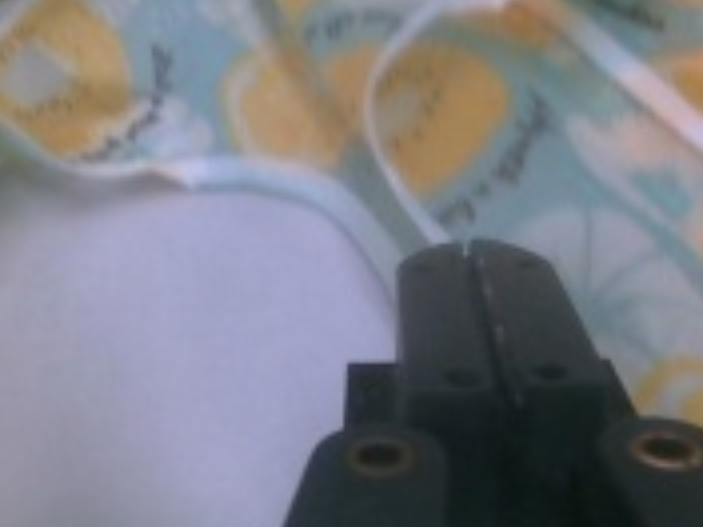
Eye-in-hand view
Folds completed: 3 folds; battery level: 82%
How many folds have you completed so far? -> I have completed 3 folds so far.
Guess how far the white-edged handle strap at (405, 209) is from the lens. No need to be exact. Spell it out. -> Eighteen centimetres.
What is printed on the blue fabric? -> Yellow-orange fruit-like shapes and dark lettering
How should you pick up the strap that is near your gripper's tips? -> Close your jaws gently around the strap and lift slowly so the fabric doesn't snag or slip.
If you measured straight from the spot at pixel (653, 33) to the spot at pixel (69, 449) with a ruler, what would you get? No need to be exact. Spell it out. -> Fifteen centimetres.
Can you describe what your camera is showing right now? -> My black gripper jaws are over a plain pale surface and a blue fabric item with a yellow-orange print and white-edged straps.
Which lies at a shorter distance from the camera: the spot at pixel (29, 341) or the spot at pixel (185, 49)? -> The spot at pixel (29, 341).
